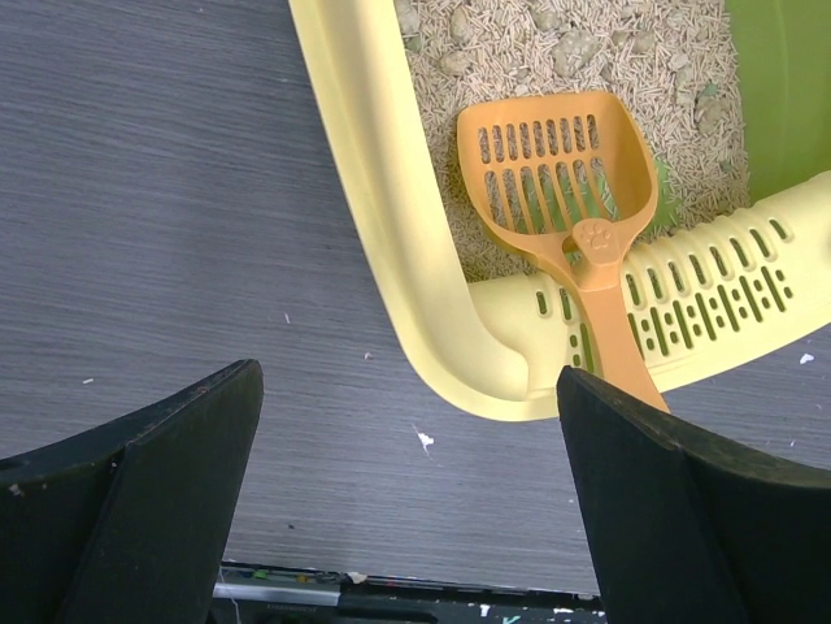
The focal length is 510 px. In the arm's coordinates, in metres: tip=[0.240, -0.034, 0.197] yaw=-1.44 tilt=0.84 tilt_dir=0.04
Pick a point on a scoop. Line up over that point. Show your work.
Scoop: pixel (558, 168)
Where the gripper would land: (382, 326)
Offset right in the image ≈ 0.110 m
Offset up in the image ≈ 0.102 m
Image right, in the arm's axes = (cos(yaw), sin(yaw)) = (cos(-1.44), sin(-1.44)) = (0.130, -0.991)
Image up, in the arm's axes = (-sin(yaw), cos(yaw)) = (0.991, 0.130)
Move = offset right × image right + offset up × image up = 0.110 × (0.130, -0.991) + 0.102 × (0.991, 0.130) = (0.115, -0.096) m
Target = tip + move = (0.240, -0.034) + (0.115, -0.096) = (0.355, -0.130) m
Distance to move = √(0.115² + (-0.096)²) = 0.150 m
Lined up before moving (within 0.02 m)? 0.150 ≥ 0.02, so no
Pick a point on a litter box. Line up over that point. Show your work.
Litter box: pixel (725, 291)
Where the gripper would land: (382, 326)
Offset right in the image ≈ 0.170 m
Offset up in the image ≈ 0.025 m
Image right, in the arm's axes = (cos(yaw), sin(yaw)) = (cos(-1.44), sin(-1.44)) = (0.130, -0.991)
Image up, in the arm's axes = (-sin(yaw), cos(yaw)) = (0.991, 0.130)
Move = offset right × image right + offset up × image up = 0.170 × (0.130, -0.991) + 0.025 × (0.991, 0.130) = (0.047, -0.165) m
Target = tip + move = (0.240, -0.034) + (0.047, -0.165) = (0.287, -0.199) m
Distance to move = √(0.047² + (-0.165)²) = 0.172 m
Lined up before moving (within 0.02 m)? 0.172 ≥ 0.02, so no
